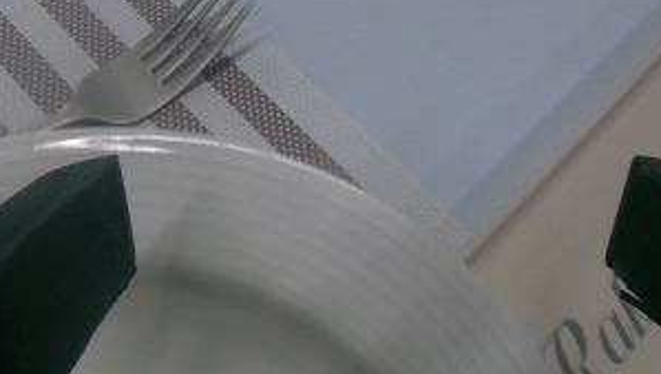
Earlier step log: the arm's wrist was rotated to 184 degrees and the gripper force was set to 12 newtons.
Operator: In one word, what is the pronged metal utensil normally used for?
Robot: Eating
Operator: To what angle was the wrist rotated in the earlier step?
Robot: The wrist was rotated to 184 degrees.
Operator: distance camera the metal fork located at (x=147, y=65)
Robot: 16.3 cm
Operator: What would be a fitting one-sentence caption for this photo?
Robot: A robot's gripper hovers over a table setting with a pale round dish and a fork on a striped mat.
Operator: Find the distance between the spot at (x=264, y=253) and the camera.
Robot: 11.3 cm
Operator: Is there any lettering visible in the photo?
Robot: Yes, in the lower right.
